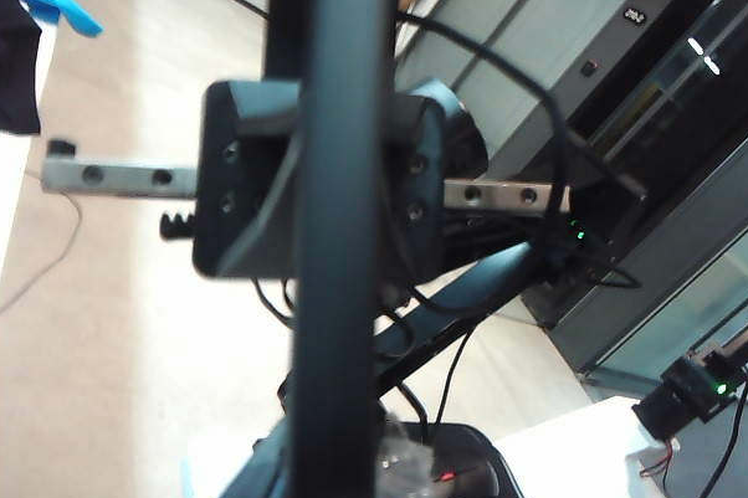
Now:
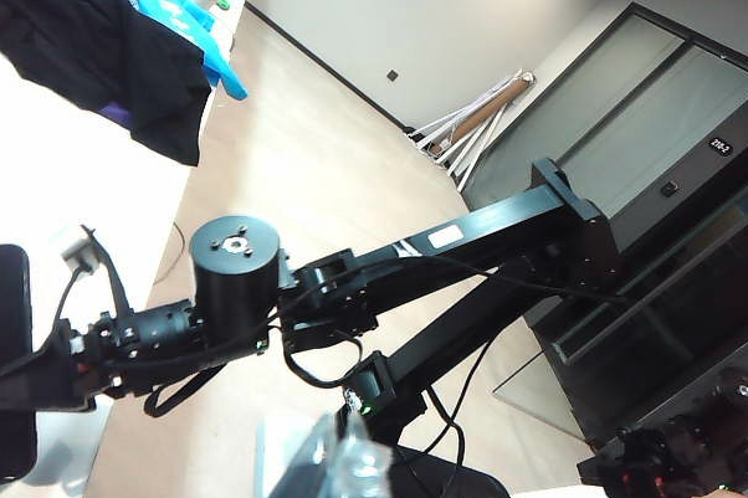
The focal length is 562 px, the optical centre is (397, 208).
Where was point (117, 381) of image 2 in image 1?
moved
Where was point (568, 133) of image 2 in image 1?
[482, 24]
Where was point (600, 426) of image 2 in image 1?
[549, 308]
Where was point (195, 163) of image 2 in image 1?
[36, 130]
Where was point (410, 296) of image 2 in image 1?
moved
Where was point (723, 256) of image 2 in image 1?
[647, 128]
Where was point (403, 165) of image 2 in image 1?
hidden
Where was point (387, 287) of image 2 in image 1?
moved
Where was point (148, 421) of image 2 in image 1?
[78, 421]
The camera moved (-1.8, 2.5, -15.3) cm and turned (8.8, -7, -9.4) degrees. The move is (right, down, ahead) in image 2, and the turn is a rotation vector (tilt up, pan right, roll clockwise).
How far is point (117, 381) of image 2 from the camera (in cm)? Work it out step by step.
Same point in image 1: it moved, so can't triangulate
Estimated depth ~ 39.6 cm
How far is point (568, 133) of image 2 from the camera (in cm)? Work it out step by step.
Same point in image 1: (482, 24)
Lens distortion: small
Corrected for the turn = (482, 24) rotated by (-8.8, 7, 9.4) degrees = (571, 133)
Disparity in x = 571 - 568 = 3 px, too small to triangulate
Estimated depth ~ 446.0 cm
